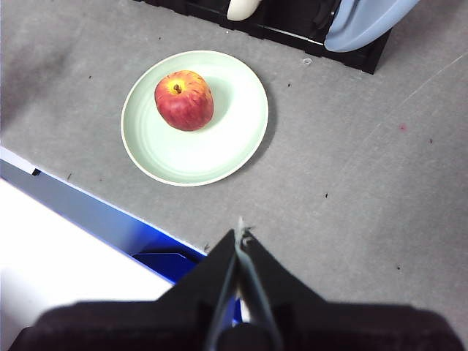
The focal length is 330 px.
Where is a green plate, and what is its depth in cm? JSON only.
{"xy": [220, 140], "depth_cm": 44.4}
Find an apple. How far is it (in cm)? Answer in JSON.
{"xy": [183, 99], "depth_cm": 39.5}
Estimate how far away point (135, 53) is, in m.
0.510
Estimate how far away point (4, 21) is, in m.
0.561
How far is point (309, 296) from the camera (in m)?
0.083
